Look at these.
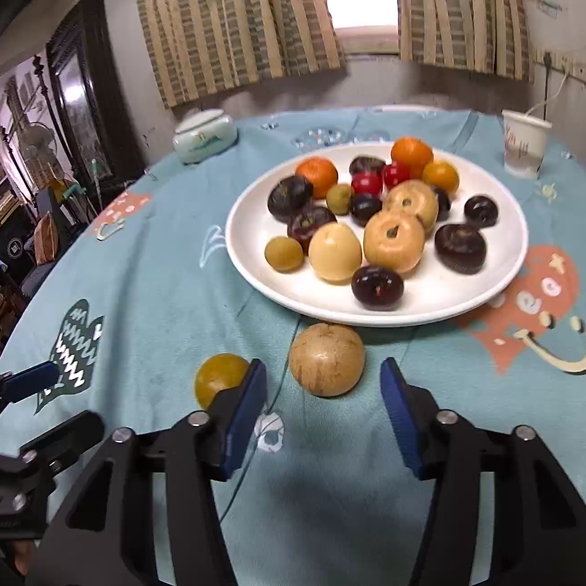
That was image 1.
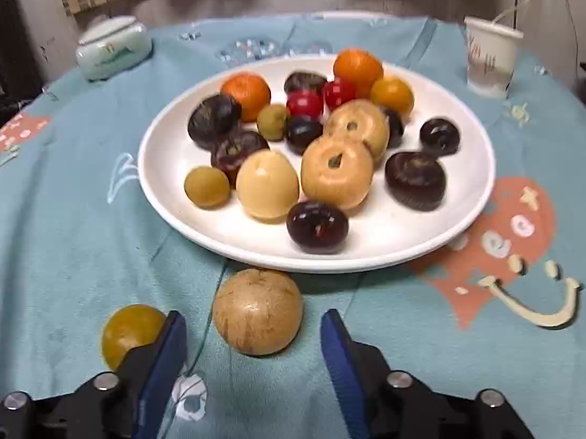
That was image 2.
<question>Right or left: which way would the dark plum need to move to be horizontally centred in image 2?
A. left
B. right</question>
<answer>A</answer>
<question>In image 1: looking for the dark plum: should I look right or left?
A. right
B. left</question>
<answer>A</answer>
